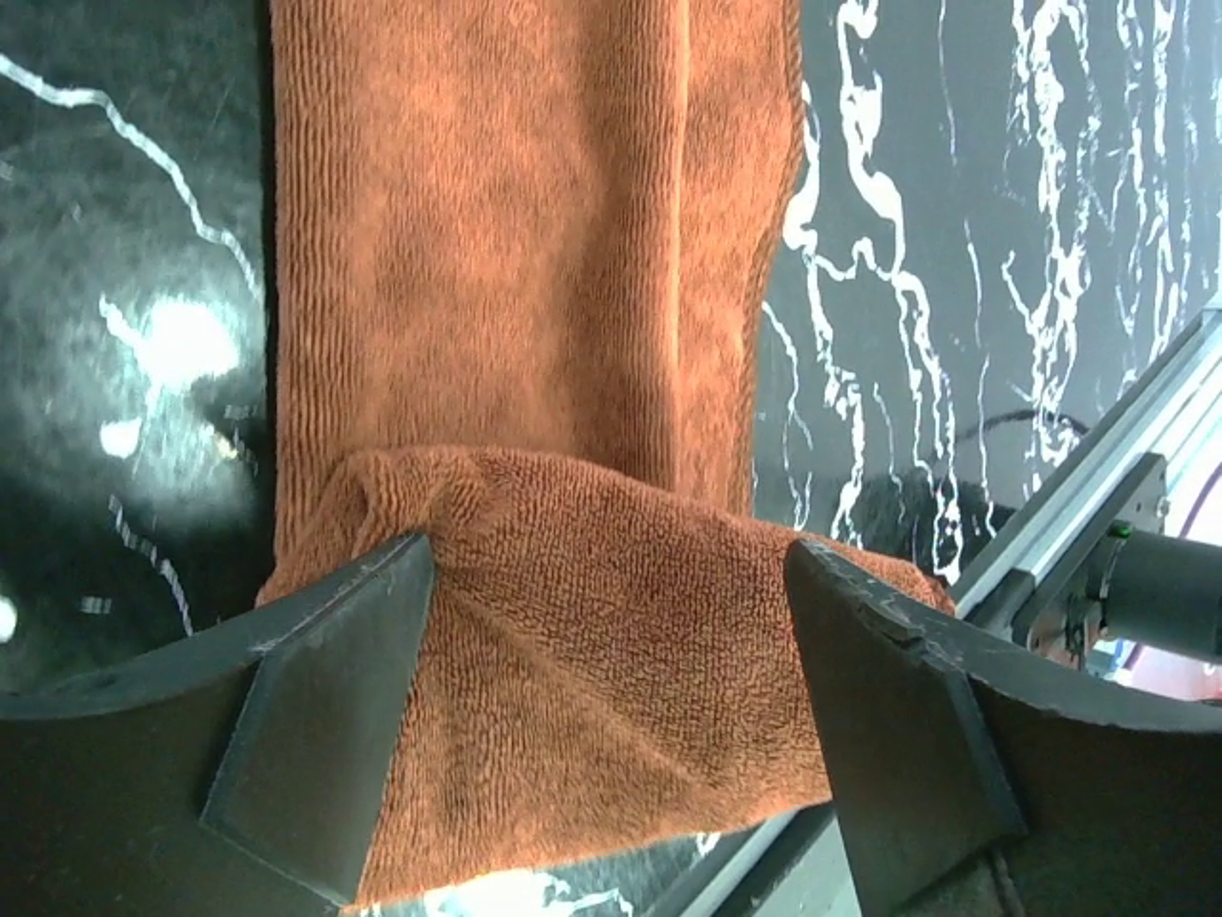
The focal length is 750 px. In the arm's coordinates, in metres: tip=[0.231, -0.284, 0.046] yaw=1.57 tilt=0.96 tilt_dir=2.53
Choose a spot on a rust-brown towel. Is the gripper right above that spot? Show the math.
Rust-brown towel: pixel (537, 230)
Going straight down, the gripper lands at: (589, 557)
Offset right in the picture ~ 0.004 m
Offset up in the picture ~ 0.069 m
Picture right, in the arm's axes = (cos(yaw), sin(yaw)) = (cos(1.57), sin(1.57)) = (0.001, 1.000)
Picture up, in the arm's axes = (-sin(yaw), cos(yaw)) = (-1.000, 0.001)
Move = offset right * picture right + offset up * picture up = 0.004 * (0.001, 1.000) + 0.069 * (-1.000, 0.001) = (-0.069, 0.004) m
Goal = tip + move = (0.231, -0.284) + (-0.069, 0.004) = (0.162, -0.280) m
Distance to move = sqrt((-0.069)**2 + 0.004**2) = 0.069 m
Lined up (within 0.02 m)? 0.069 >= 0.02, so no
